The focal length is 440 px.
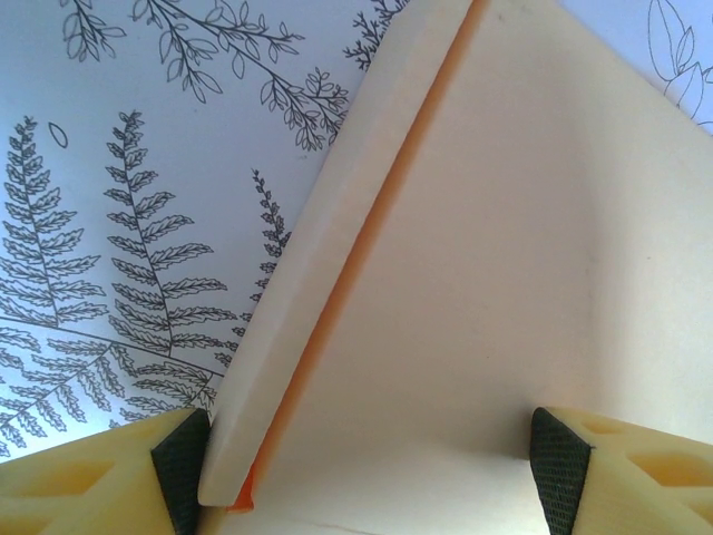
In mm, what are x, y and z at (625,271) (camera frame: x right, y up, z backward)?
(75, -1, -122)

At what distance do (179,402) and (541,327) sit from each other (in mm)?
94

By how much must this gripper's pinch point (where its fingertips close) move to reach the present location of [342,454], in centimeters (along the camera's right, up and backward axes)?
(-0.5, -0.4, 0.4)

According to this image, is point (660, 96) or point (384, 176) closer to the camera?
point (384, 176)

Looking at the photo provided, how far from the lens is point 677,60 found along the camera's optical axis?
13.2 centimetres

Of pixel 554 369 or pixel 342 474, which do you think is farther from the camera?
pixel 554 369

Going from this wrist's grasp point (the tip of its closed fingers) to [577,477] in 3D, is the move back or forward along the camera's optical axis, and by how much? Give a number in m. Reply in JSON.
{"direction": "back", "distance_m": 0.020}

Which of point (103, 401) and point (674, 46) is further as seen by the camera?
point (674, 46)

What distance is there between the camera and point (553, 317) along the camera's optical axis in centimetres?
11.1

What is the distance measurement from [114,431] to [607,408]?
0.13m

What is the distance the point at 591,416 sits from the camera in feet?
0.28

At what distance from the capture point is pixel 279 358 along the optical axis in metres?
0.08

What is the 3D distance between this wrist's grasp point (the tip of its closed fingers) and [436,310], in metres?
0.03

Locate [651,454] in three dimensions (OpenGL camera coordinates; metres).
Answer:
(0.047, -0.030, -0.070)

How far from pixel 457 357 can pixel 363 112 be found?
59 mm

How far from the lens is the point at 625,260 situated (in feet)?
0.40

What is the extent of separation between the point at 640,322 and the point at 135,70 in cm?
14.9

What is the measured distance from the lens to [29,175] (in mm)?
90

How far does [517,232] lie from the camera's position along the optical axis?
10.3 cm

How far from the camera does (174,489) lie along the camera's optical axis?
0.256 feet

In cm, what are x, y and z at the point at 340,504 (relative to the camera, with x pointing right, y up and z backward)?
(-0.4, -5.0, -9.2)

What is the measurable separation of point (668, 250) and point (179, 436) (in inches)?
5.59

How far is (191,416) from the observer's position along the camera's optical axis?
0.09 metres

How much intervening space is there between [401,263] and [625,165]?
0.07m

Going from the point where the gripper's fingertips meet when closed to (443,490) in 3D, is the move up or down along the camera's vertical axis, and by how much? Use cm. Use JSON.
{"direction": "down", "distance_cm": 1.8}
